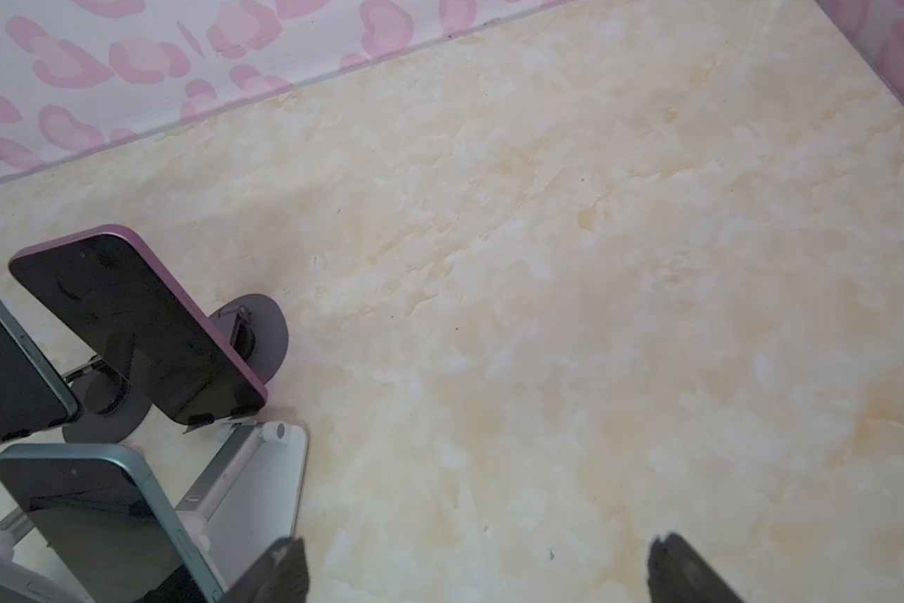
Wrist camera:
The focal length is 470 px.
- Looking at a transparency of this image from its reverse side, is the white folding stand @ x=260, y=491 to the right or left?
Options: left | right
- right
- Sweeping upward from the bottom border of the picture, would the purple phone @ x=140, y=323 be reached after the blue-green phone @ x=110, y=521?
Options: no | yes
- yes
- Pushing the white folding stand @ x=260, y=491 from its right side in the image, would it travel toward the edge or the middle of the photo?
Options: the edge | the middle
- the edge
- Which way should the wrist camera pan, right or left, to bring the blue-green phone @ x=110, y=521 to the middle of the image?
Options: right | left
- left
